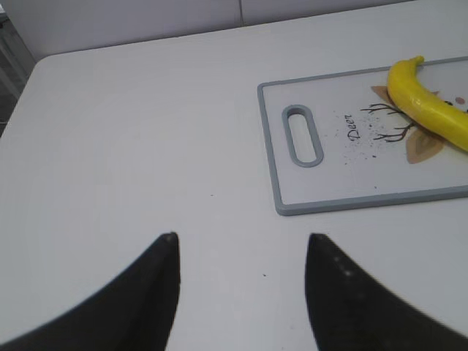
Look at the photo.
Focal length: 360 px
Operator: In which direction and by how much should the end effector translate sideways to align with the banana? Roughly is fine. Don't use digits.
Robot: right by twenty-three centimetres
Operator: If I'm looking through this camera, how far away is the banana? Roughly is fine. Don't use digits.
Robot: forty-one centimetres
